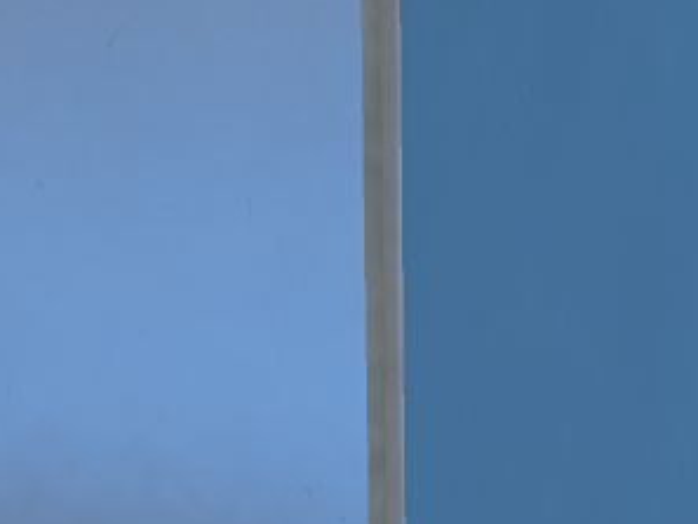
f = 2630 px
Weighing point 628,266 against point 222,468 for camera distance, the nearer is point 222,468.
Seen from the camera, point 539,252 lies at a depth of 52.1 cm.
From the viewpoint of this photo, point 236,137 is 44.1 cm away.
